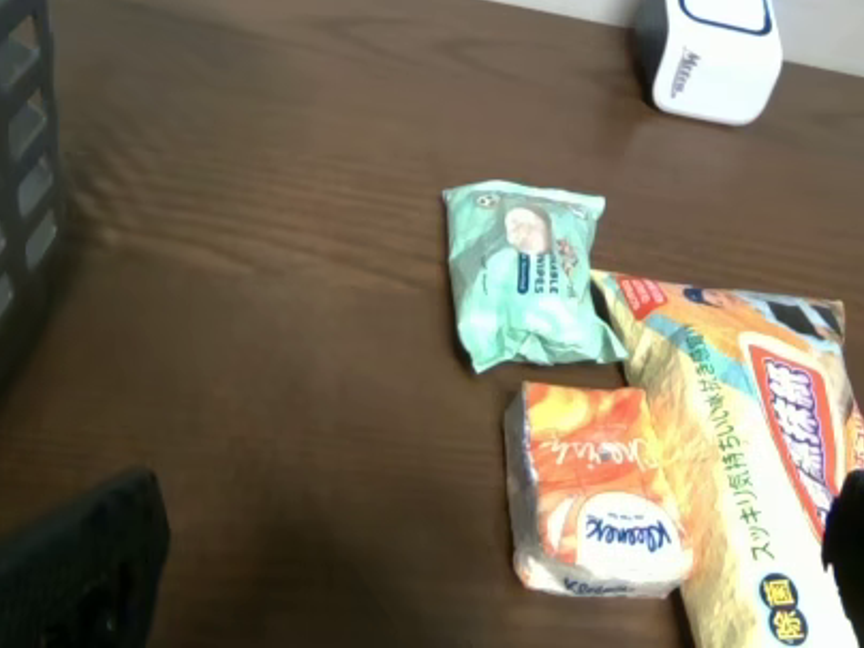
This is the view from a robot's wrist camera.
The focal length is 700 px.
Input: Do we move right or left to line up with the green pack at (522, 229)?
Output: right
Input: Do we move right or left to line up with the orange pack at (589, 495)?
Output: right
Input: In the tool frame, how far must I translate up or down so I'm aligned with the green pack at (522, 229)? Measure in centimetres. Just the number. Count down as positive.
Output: 5.3
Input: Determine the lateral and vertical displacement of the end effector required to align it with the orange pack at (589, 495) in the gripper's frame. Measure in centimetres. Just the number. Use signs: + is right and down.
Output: (3.3, 10.1)
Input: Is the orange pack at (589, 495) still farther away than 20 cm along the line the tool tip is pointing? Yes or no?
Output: no
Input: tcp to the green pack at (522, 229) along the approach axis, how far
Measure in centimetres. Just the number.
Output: 22.1
